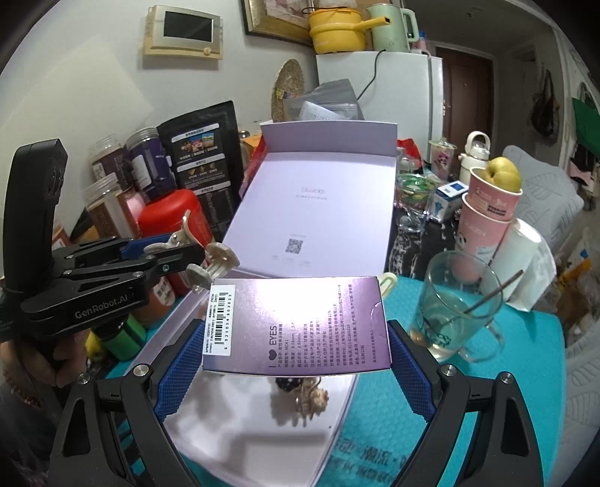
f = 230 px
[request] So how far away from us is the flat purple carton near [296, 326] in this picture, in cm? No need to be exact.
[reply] 10 centimeters
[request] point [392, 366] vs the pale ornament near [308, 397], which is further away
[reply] the pale ornament near [308, 397]
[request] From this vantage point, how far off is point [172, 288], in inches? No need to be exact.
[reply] 13 inches
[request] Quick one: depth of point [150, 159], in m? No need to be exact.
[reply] 0.28 meters
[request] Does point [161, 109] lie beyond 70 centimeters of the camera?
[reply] no
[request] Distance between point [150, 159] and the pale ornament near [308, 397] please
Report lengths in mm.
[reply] 374 millimeters
